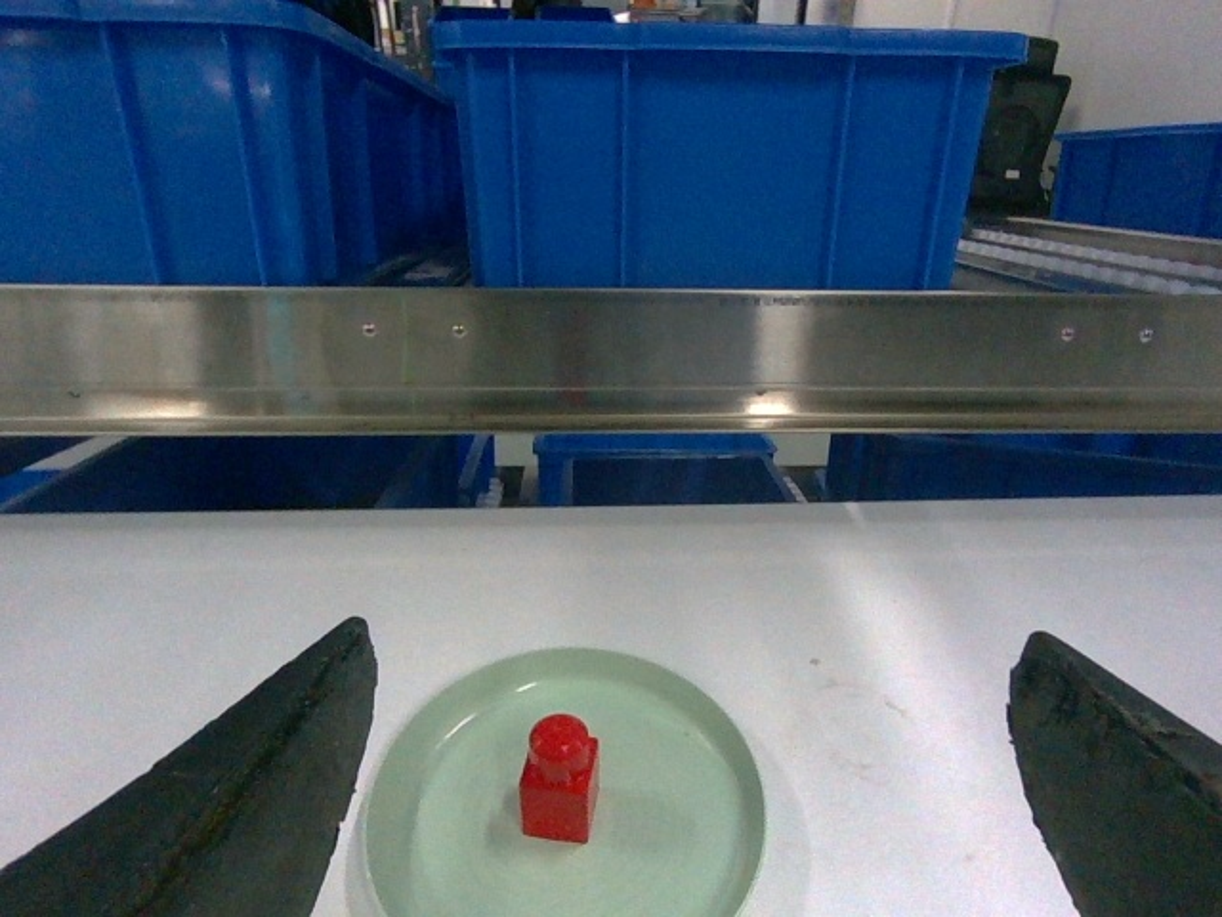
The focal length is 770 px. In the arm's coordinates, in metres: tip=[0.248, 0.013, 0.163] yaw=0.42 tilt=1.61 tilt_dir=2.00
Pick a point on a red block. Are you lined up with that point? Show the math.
Red block: at (558, 786)
Going straight down, the gripper lands: below the picture
Gap right in the picture ≈ -0.038 m
Gap up in the picture ≈ 0.145 m
Picture right, in the arm's axes = (cos(yaw), sin(yaw)) = (cos(0.42), sin(0.42)) = (0.913, 0.408)
Picture up, in the arm's axes = (-sin(yaw), cos(yaw)) = (-0.408, 0.913)
Move = gap right × picture right + gap up × picture up = -0.038 × (0.913, 0.408) + 0.145 × (-0.408, 0.913) = (-0.094, 0.117) m
Target = tip + move = (0.248, 0.013) + (-0.094, 0.117) = (0.154, 0.130) m
Distance to move = √((-0.094)² + 0.117²) = 0.150 m
Lined up (within 0.02 m)? 0.150 ≥ 0.02, so no
